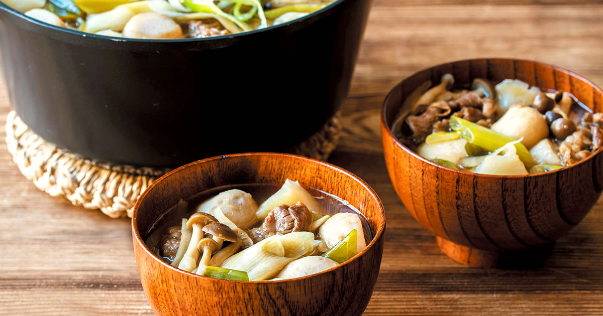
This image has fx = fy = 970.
does the sliced green onion at pixel x=488, y=138 sit further than 200 millimeters away from the lens
Yes or no?

yes

The woven straw trivet at pixel x=109, y=178 closer than the shimeji mushroom at pixel x=195, y=240? Yes or no?

no

I'd like the distance from the camera to the white taro chunk at pixel x=305, y=267. I need it in millimetres.

425

Give me the depth of the surface at x=19, y=65. I need it in millimetres.

536

Give me the depth of the white leek segment at pixel x=271, y=255. I need it in millimetres.

438

Which is nearer in depth, the surface at x=357, y=97 or the surface at x=465, y=187?

surface at x=465, y=187

What's the distance to the surface at x=202, y=93 from the camera position (millimetres)?

518

